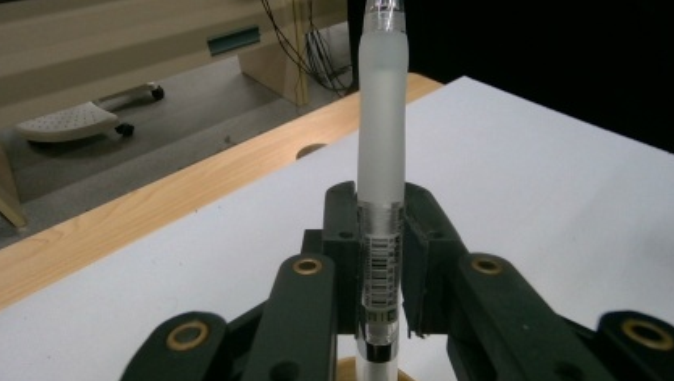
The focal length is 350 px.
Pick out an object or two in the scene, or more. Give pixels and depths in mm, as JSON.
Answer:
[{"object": "pen", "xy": [380, 160], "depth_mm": 87}]

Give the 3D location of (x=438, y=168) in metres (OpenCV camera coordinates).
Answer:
(0.101, -0.022, 0.348)

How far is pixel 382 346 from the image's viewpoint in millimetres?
93

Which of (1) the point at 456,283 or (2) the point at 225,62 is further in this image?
(2) the point at 225,62

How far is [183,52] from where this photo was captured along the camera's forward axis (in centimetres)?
125.0

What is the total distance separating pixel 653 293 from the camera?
0.783 feet

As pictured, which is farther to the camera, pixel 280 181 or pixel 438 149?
pixel 438 149

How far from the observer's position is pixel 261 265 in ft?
0.88

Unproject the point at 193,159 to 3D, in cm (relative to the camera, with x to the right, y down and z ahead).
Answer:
(-58.4, -12.8, 142.4)

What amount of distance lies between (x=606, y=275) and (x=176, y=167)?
1412mm

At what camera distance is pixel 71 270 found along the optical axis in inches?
11.63

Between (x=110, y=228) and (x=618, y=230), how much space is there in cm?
44.5

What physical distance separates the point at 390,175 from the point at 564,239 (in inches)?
10.07

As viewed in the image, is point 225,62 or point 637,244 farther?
point 225,62

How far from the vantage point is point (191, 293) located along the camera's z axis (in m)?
0.25

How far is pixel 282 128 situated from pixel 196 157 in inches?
43.42

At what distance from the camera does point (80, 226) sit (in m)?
0.33

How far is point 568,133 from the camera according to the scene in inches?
15.13
